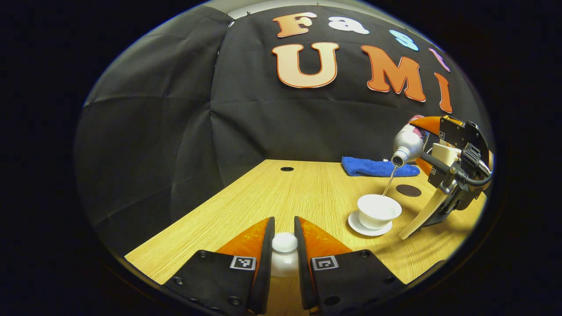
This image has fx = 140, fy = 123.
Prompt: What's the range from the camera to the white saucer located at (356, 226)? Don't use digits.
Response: Twenty centimetres.

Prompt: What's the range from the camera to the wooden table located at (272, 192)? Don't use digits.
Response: Thirty-eight centimetres.

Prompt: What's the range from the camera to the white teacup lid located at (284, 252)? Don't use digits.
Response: Eight centimetres.

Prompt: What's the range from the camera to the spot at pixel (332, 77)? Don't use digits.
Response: Forty-eight centimetres.

